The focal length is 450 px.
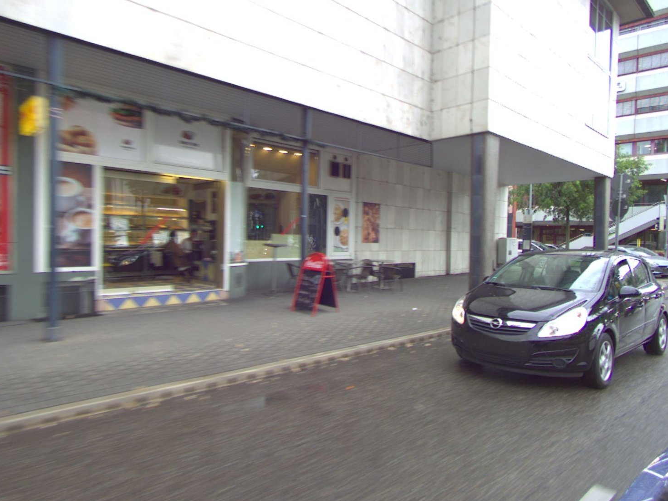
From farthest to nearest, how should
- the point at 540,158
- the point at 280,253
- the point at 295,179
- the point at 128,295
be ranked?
1. the point at 540,158
2. the point at 295,179
3. the point at 280,253
4. the point at 128,295

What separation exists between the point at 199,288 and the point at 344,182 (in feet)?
18.6

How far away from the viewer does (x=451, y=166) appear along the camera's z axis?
16.2 meters

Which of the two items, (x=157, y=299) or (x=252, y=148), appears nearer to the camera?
(x=157, y=299)

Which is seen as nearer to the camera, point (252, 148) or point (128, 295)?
point (128, 295)

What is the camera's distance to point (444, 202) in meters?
17.0

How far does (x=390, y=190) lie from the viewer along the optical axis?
576 inches

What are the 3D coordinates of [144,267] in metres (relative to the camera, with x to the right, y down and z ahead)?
(-4.95, 0.42, 11.44)

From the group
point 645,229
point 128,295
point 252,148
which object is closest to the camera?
point 128,295

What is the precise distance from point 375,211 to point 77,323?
31.0 feet

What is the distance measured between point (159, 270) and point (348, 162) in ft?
19.8

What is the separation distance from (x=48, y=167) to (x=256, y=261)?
5064 mm

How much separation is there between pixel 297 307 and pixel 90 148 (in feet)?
14.9

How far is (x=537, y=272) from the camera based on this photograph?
7285mm

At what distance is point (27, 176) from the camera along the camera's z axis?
6.52 metres

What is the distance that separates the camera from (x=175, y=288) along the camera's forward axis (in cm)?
890

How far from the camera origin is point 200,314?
750 centimetres

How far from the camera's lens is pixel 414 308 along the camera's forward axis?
9497 mm

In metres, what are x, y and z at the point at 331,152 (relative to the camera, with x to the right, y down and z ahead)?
(-0.07, -2.62, 12.56)

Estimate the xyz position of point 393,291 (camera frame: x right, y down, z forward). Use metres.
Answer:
(1.51, 1.01, 11.72)

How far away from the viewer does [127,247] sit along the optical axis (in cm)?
1098

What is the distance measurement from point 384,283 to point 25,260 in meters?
9.20

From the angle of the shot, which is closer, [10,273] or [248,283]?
[10,273]
